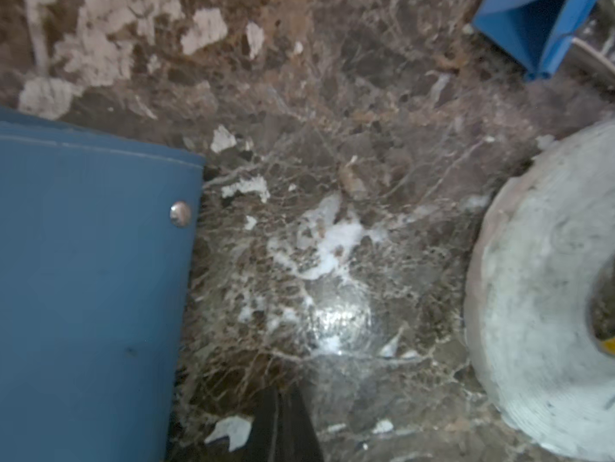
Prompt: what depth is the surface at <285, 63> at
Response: Looks like 9.1 centimeters.

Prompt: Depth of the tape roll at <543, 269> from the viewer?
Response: Somewhere near 10.7 centimeters.

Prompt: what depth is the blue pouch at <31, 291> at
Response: About 6.6 centimeters from the camera.

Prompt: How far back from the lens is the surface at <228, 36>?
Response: 8.7 centimeters.

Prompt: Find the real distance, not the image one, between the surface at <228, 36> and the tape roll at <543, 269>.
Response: About 12.5 centimeters.

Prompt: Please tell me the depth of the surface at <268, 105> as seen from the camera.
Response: Roughly 9.1 centimeters.

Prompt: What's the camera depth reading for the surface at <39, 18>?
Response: 7.5 centimeters from the camera.

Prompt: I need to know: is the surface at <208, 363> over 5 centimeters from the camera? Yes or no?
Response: yes

